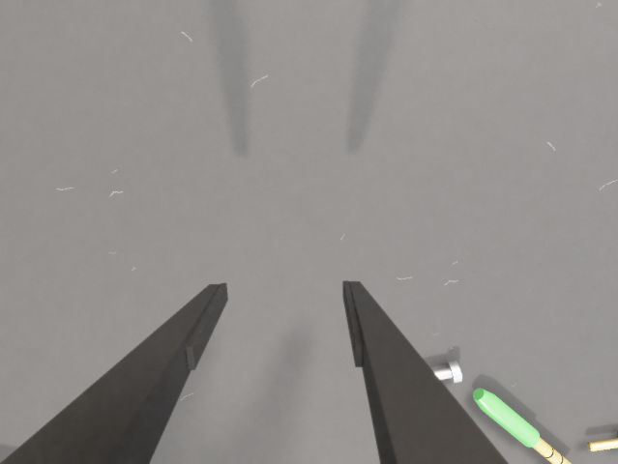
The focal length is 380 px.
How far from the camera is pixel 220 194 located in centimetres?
16.2

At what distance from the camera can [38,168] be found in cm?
15.8

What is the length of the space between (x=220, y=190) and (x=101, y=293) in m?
0.074

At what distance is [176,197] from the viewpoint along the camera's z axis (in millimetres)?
162

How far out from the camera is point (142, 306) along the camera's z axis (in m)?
0.176

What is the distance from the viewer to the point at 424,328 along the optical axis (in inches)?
7.05

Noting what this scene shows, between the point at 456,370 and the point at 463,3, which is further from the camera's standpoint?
the point at 456,370

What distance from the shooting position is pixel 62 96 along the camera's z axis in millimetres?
151

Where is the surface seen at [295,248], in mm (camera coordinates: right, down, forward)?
(-6, 7, 168)

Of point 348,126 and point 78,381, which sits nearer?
point 348,126

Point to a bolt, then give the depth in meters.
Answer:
(450, 372), 0.178 meters

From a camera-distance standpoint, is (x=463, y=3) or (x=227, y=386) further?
(x=227, y=386)

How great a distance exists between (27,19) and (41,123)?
1.47 inches

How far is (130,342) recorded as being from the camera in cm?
18.1

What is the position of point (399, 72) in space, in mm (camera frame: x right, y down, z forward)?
(35, -63, 149)

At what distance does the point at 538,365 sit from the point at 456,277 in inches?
2.51

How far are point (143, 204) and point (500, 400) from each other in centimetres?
18.8

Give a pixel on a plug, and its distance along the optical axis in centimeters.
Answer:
(515, 425), 18.3 centimeters

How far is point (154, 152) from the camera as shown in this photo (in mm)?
157
